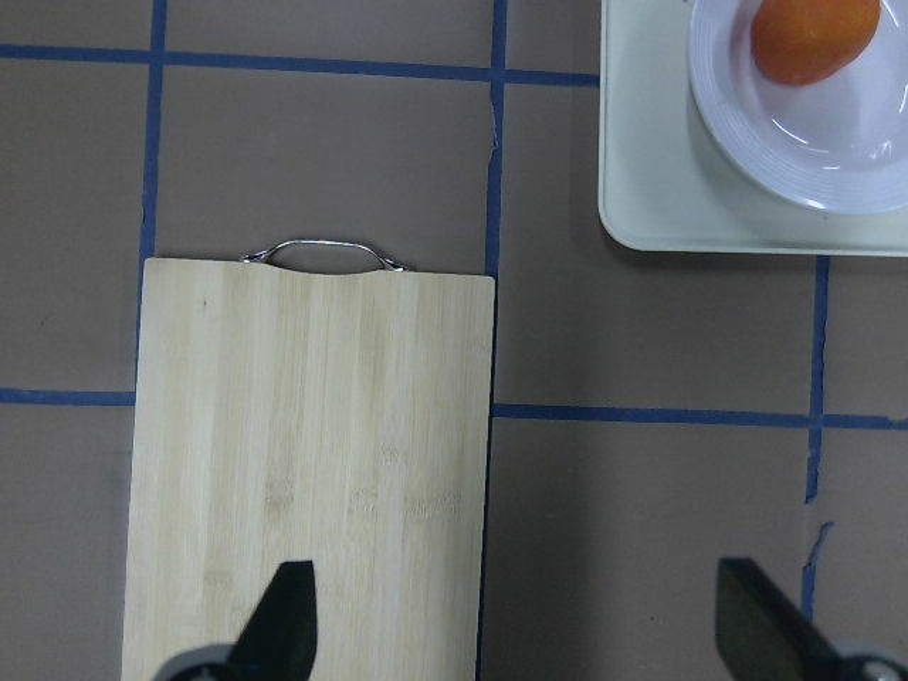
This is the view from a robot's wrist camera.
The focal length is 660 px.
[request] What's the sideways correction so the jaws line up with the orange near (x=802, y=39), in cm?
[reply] 20.8 right
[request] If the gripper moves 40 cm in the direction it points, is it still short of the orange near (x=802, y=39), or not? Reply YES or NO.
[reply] NO.
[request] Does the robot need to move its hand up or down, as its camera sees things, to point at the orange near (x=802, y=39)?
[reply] up
